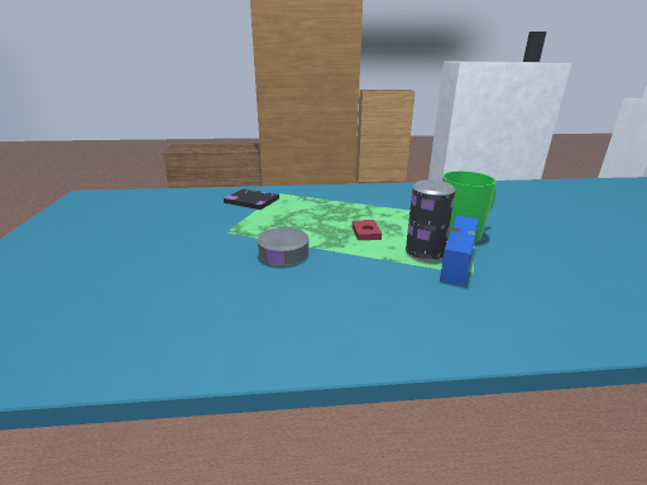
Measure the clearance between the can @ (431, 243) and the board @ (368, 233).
0.052 m
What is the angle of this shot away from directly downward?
64 deg
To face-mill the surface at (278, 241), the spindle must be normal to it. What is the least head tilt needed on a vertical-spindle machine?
2 deg
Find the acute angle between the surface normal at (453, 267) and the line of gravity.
90 deg
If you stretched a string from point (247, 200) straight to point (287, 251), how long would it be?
0.298 m
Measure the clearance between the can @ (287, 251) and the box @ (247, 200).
0.173 m
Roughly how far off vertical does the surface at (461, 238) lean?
90 deg
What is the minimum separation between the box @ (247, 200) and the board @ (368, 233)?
0.210 m
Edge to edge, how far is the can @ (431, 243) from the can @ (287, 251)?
0.167 m
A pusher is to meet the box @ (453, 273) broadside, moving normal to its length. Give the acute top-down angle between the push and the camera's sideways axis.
24 deg
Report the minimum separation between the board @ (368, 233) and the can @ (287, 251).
0.099 m
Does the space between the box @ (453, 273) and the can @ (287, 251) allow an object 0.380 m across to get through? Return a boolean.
false
